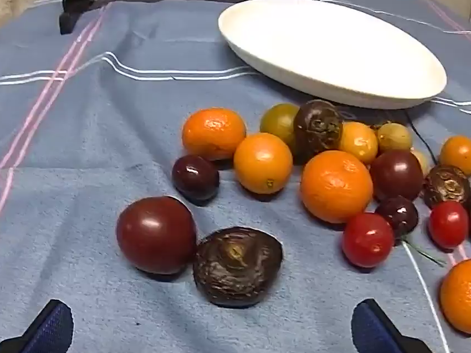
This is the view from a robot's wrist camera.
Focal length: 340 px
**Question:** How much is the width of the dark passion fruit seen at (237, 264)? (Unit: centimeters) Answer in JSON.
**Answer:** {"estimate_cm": 4.1}

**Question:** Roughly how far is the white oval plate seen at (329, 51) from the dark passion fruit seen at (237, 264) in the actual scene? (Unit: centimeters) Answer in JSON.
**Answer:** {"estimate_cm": 30.4}

